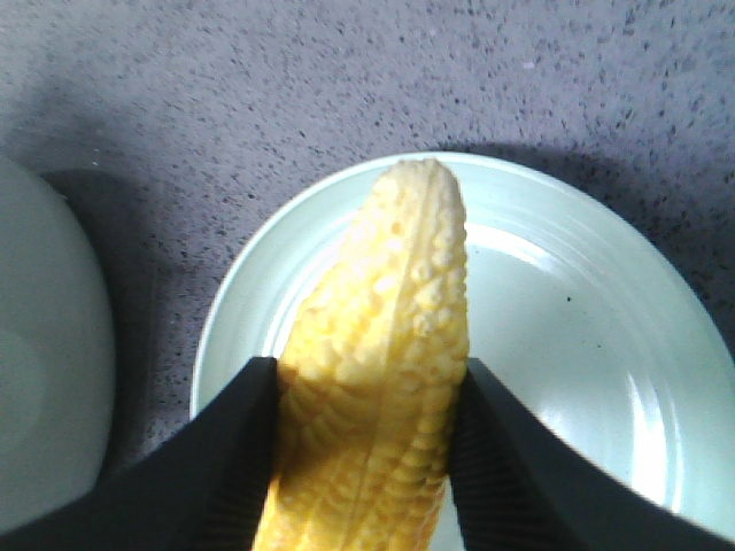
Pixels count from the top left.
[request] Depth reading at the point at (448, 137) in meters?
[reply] 0.222 metres
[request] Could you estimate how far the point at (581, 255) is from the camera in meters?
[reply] 0.177 metres
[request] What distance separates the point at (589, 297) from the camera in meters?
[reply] 0.179 metres
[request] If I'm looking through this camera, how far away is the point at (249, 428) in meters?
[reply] 0.091 metres
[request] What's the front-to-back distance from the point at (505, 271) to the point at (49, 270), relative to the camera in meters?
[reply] 0.056 metres
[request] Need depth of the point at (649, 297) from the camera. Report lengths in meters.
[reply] 0.165 metres
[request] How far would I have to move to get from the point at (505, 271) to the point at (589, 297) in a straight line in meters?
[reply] 0.029 metres
